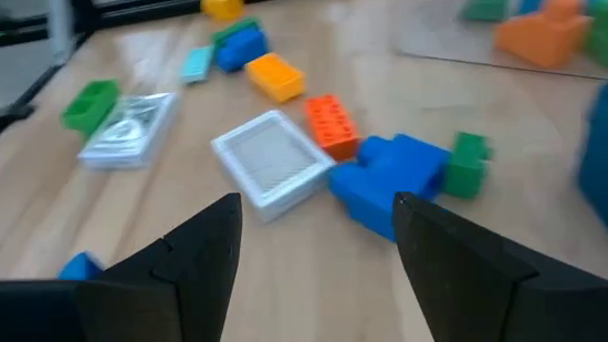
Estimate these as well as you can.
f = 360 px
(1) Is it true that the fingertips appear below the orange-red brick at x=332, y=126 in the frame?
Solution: yes
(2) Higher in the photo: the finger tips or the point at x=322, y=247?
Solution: the finger tips
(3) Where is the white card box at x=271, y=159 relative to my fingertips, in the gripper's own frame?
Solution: 0.019 metres left, 0.054 metres down, 0.163 metres forward
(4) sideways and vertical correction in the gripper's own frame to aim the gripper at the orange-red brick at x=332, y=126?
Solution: 0.030 metres right, 0.033 metres down
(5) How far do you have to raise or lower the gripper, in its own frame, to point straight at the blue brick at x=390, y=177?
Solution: 0.045 metres down
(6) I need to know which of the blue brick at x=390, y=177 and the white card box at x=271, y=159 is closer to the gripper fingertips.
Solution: the blue brick
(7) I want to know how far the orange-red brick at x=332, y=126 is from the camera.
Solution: approximately 0.292 metres
